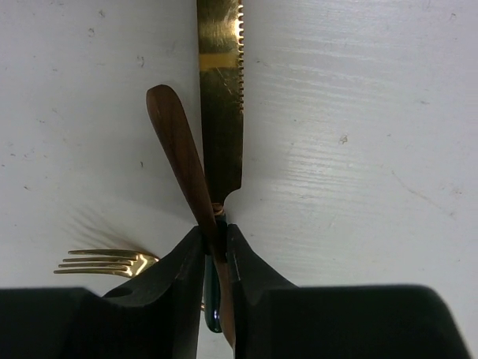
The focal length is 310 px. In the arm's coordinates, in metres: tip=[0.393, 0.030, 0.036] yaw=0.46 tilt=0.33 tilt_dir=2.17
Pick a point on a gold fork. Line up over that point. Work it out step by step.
Gold fork: pixel (103, 261)
Spot straight below the gripper: (216, 231)
Gap right in the image ≈ -0.065 m
Gap up in the image ≈ -0.030 m
Image right, in the arm's axes = (cos(yaw), sin(yaw)) = (cos(0.46), sin(0.46)) = (0.896, 0.444)
Image up, in the arm's axes = (-sin(yaw), cos(yaw)) = (-0.444, 0.896)
Move = gap right * image right + gap up * image up = -0.065 * (0.896, 0.444) + (-0.030) * (-0.444, 0.896) = (-0.045, -0.056) m
Goal = tip + move = (0.393, 0.030) + (-0.045, -0.056) = (0.348, -0.026) m
Length of the move = sqrt((-0.045)^2 + (-0.056)^2) = 0.072 m
Lined up to begin with (within 0.02 m)? 0.072 >= 0.02, so no
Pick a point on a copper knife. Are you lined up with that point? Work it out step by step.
Copper knife: pixel (222, 126)
Spot straight below the gripper: (216, 231)
Gap right in the image ≈ 0.005 m
Gap up in the image ≈ 0.052 m
Image right, in the arm's axes = (cos(yaw), sin(yaw)) = (cos(0.46), sin(0.46)) = (0.896, 0.444)
Image up, in the arm's axes = (-sin(yaw), cos(yaw)) = (-0.444, 0.896)
Move = gap right * image right + gap up * image up = 0.005 * (0.896, 0.444) + 0.052 * (-0.444, 0.896) = (-0.019, 0.049) m
Goal = tip + move = (0.393, 0.030) + (-0.019, 0.049) = (0.374, 0.079) m
Length of the move = sqrt((-0.019)^2 + 0.049^2) = 0.053 m
Lined up (within 0.02 m)? 0.053 >= 0.02, so no
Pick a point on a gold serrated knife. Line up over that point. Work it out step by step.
Gold serrated knife: pixel (221, 95)
Spot straight below the gripper: (216, 231)
Gap right in the image ≈ 0.004 m
Gap up in the image ≈ 0.065 m
Image right, in the arm's axes = (cos(yaw), sin(yaw)) = (cos(0.46), sin(0.46)) = (0.896, 0.444)
Image up, in the arm's axes = (-sin(yaw), cos(yaw)) = (-0.444, 0.896)
Move = gap right * image right + gap up * image up = 0.004 * (0.896, 0.444) + 0.065 * (-0.444, 0.896) = (-0.025, 0.060) m
Goal = tip + move = (0.393, 0.030) + (-0.025, 0.060) = (0.368, 0.090) m
Length of the move = sqrt((-0.025)^2 + 0.060^2) = 0.065 m
Lined up to begin with (within 0.02 m)? 0.065 >= 0.02, so no
